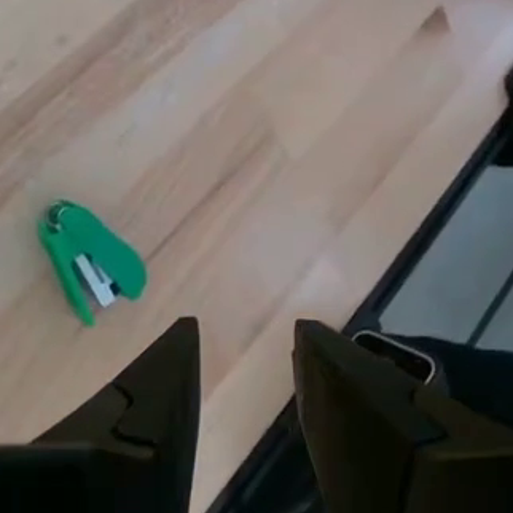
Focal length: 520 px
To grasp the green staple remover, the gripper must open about 2 cm.
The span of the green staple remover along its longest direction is 4 cm.
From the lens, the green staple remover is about 16 cm away.
